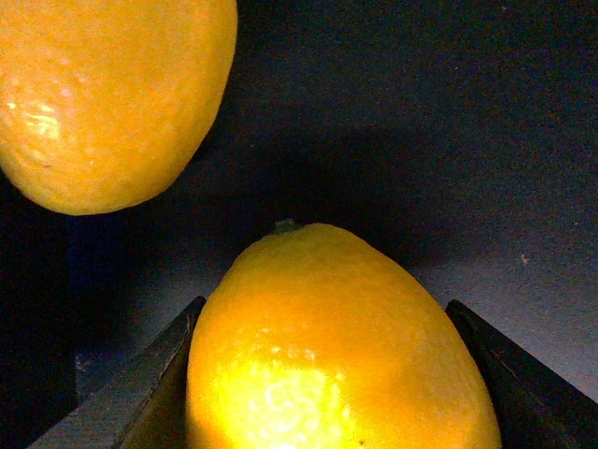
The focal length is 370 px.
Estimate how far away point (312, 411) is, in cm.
6.0
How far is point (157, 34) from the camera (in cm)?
6.8
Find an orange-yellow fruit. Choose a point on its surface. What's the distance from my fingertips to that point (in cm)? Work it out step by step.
Where the fingertips would meet: at (328, 312), depth ≈ 10.0 cm
Orange-yellow fruit: at (322, 348), depth ≈ 6.3 cm
Ahead = object depth − fingertip depth = 6.3 − 10.0 = -3.7 cm
Right of the fingertips ≈ -0.4 cm
Down from the fingertips ≈ -0.2 cm
Total distance = √(ahead² + right² + down²) = √((-3.7)² + (-0.4)² + (-0.2)²) = 3.7 cm
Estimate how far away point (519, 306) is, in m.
0.12
